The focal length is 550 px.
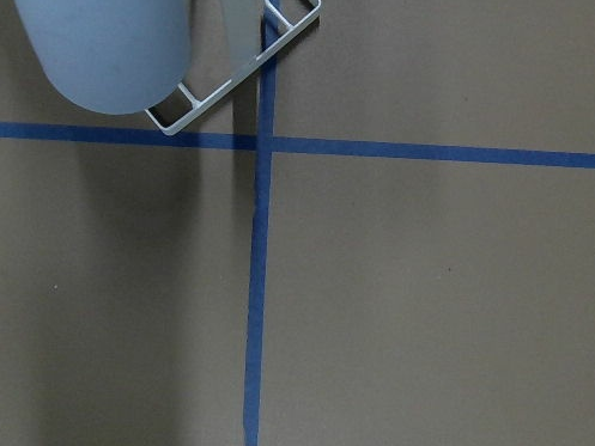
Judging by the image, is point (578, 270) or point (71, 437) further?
point (578, 270)

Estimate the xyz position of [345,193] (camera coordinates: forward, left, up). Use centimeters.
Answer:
(35.8, -3.1, 1.9)

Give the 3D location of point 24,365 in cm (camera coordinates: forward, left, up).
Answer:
(34.0, 16.8, -8.8)

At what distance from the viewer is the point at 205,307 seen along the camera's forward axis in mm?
349

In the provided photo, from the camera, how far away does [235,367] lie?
348 mm

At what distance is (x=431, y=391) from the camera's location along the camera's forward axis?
1.170 ft

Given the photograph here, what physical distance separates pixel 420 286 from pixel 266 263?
102 mm

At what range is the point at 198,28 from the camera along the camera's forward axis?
36.0 cm

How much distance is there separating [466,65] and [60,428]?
1.147 ft

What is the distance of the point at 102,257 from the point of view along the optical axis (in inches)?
13.67

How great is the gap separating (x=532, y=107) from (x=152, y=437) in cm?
32.8

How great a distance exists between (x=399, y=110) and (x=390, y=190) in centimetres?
5.3

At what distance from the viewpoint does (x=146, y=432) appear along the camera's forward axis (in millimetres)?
344

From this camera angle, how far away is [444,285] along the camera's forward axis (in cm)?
36.1

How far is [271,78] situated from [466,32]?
0.442ft

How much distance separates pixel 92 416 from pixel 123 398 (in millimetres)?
22

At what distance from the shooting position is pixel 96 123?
0.35 m

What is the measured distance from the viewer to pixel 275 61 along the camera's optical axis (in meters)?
0.36

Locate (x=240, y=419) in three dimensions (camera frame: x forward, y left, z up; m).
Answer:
(0.347, 0.036, -0.124)

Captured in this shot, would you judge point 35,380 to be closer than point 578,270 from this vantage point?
Yes
